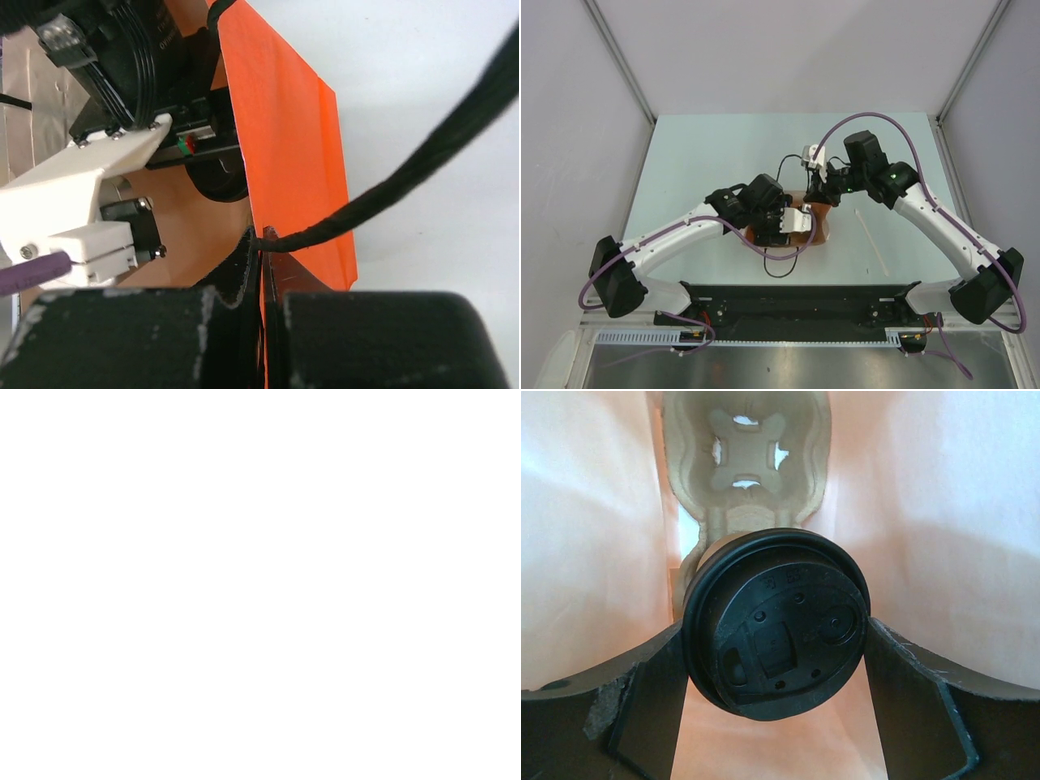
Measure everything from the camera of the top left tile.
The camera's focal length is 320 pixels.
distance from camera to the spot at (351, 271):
0.372m
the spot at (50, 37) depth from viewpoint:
0.141m
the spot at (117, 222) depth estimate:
0.140m
